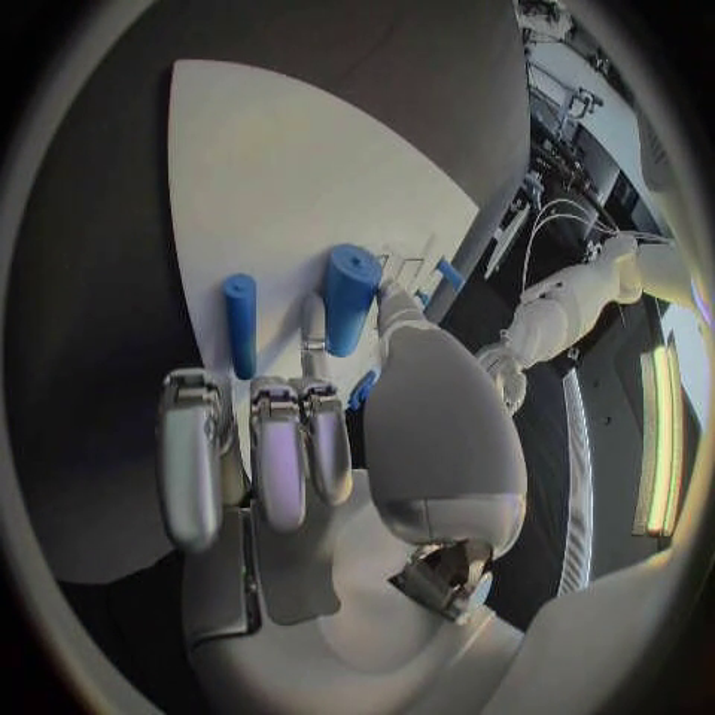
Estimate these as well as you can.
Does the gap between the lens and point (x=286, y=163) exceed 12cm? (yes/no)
no
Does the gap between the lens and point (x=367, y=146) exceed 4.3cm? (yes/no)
yes
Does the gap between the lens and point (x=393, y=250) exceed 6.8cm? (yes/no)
yes
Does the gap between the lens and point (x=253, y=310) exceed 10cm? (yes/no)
no
